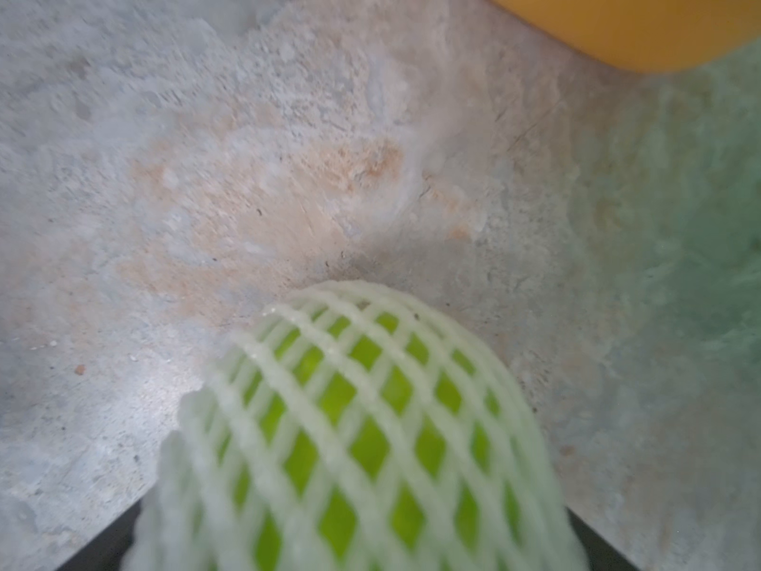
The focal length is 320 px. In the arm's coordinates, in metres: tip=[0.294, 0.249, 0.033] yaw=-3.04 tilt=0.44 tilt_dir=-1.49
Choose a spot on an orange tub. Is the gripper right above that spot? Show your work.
Orange tub: at (638, 34)
Spot straight below the gripper: (348, 448)
Gap right in the picture: about 0.077 m
Gap up in the picture: about 0.119 m
Picture right, in the arm's axes = (cos(yaw), sin(yaw)) = (cos(-3.04), sin(-3.04)) = (-0.995, -0.101)
Picture up, in the arm's axes = (-sin(yaw), cos(yaw)) = (0.101, -0.995)
Move = gap right * picture right + gap up * picture up = 0.077 * (-0.995, -0.101) + 0.119 * (0.101, -0.995) = (-0.065, -0.126) m
Target = tip + move = (0.294, 0.249) + (-0.065, -0.126) = (0.229, 0.123) m
Distance to move = sqrt((-0.065)^2 + (-0.126)^2) = 0.142 m
Lined up (within 0.02 m)? 0.142 >= 0.02, so no
